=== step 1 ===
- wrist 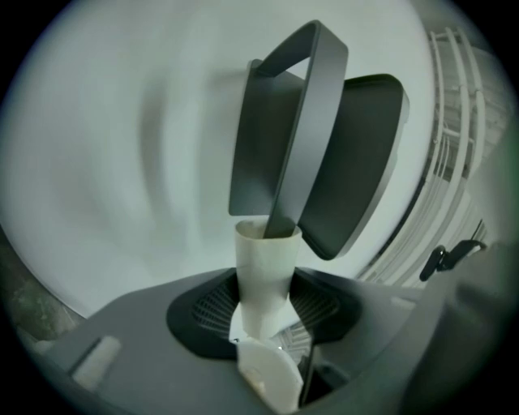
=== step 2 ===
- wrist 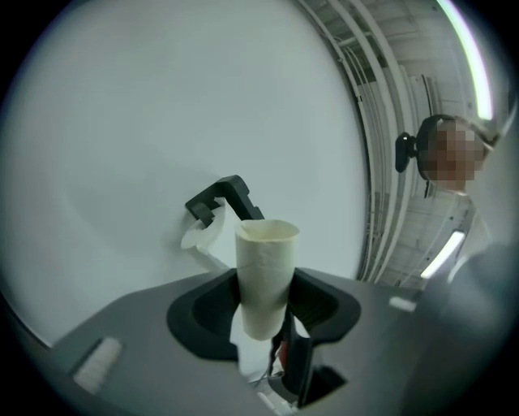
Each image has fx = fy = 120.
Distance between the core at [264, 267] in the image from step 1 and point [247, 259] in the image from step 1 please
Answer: 0.011 metres.
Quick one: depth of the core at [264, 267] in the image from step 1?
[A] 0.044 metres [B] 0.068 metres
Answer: [B] 0.068 metres
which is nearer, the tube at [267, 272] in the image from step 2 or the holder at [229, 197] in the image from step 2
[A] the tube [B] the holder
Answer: [A] the tube
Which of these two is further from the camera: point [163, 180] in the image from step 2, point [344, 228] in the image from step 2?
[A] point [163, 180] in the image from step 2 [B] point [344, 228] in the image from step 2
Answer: [B] point [344, 228] in the image from step 2
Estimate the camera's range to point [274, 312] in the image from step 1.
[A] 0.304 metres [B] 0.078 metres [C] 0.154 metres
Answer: [B] 0.078 metres
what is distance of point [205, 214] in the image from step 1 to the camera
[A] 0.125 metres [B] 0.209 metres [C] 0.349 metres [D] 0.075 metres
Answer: [A] 0.125 metres
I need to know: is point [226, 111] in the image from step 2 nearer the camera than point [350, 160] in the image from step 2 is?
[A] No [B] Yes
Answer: [B] Yes
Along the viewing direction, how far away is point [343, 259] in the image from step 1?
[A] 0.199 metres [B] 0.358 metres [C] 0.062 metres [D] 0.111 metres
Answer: [B] 0.358 metres
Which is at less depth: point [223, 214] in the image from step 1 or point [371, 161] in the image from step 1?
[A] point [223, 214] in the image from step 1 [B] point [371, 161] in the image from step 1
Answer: [B] point [371, 161] in the image from step 1
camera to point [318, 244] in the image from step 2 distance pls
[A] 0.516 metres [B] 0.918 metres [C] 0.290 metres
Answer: [A] 0.516 metres
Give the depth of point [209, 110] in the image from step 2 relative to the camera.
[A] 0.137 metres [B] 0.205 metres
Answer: [B] 0.205 metres
